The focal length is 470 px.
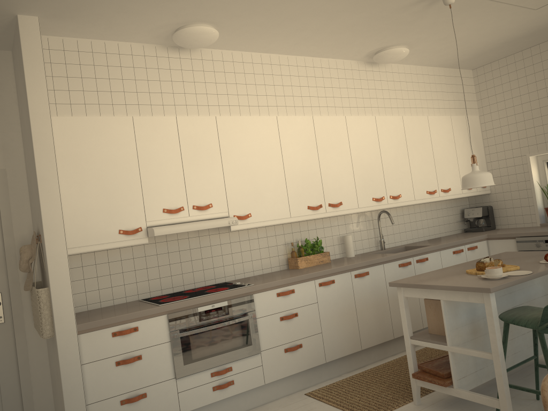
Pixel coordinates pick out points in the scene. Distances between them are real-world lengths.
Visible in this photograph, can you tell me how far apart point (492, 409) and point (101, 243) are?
2847 millimetres

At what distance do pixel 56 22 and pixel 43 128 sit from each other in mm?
744

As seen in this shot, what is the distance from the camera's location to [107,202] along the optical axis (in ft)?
11.1

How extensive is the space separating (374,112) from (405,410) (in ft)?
9.41

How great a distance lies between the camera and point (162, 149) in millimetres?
3647

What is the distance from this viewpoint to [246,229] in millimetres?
4338

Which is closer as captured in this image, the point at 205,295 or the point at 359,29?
the point at 205,295

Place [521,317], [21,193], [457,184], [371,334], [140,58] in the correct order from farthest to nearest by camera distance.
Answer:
[457,184]
[371,334]
[140,58]
[21,193]
[521,317]

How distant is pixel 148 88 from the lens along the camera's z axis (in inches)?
144

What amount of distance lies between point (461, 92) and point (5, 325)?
5.22m

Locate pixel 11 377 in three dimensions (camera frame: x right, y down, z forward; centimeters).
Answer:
(-182, 122, 329)

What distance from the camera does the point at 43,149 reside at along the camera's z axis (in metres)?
2.96

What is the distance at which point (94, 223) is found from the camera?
3332mm

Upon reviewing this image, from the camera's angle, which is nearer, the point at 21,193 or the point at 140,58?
the point at 21,193

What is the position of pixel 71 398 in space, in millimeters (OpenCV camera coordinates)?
(-1232, 1201, 2894)

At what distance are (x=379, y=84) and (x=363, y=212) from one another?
1.36 m

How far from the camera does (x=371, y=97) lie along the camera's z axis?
488 cm

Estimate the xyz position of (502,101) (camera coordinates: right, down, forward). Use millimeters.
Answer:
(2669, -1174, 5537)

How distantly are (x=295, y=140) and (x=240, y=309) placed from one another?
1615 millimetres

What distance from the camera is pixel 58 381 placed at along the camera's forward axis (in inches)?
118

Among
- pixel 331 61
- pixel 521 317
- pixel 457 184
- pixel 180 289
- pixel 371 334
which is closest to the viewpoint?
pixel 521 317

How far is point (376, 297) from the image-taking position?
14.2ft

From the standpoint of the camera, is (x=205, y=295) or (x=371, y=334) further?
(x=371, y=334)
